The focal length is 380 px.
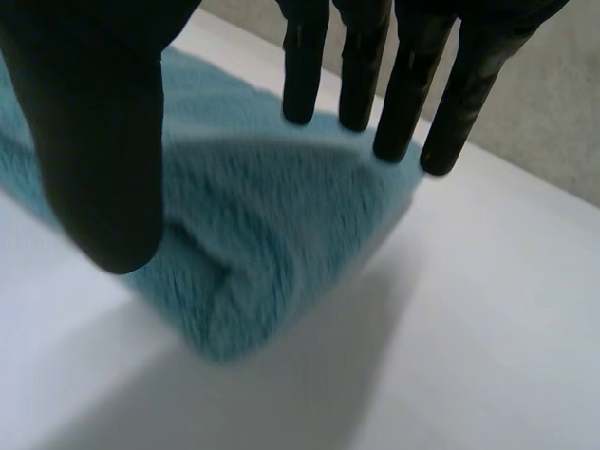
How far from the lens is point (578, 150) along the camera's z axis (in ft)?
1.740

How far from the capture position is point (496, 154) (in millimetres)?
584

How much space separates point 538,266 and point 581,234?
131 mm

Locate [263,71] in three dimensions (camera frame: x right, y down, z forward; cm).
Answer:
(-5.6, -23.7, 57.3)

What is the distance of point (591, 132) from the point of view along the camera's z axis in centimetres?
51.7

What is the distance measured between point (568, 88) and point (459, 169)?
0.191 meters

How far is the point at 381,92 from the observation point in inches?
24.95

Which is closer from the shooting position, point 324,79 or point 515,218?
point 515,218

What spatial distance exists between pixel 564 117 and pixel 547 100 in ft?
0.110

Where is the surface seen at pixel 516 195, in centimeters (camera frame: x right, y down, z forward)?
(29.0, -4.0, 49.9)

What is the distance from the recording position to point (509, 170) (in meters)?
0.552

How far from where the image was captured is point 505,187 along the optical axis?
50.6cm

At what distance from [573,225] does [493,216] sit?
13.3cm

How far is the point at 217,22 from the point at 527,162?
60.0 centimetres

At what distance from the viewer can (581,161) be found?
0.533 meters

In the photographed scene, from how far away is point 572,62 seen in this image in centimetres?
50.1

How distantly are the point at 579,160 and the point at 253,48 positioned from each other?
21.29 inches

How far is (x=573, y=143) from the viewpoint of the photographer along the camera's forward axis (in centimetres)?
53.0

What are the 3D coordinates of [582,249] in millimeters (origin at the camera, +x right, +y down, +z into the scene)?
(335, 29, 442)
